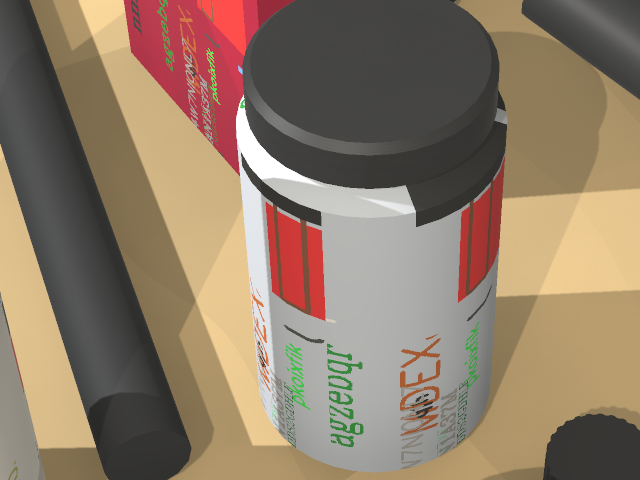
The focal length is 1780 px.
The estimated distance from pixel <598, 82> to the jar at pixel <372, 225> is 21 centimetres.
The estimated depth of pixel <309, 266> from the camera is 44 centimetres.
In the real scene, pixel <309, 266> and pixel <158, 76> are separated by 19 centimetres, point to point.
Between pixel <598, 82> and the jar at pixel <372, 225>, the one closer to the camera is the jar at pixel <372, 225>.
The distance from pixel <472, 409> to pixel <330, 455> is 4 centimetres.
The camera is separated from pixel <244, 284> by 55 centimetres.
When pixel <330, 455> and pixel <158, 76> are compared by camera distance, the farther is pixel <158, 76>.
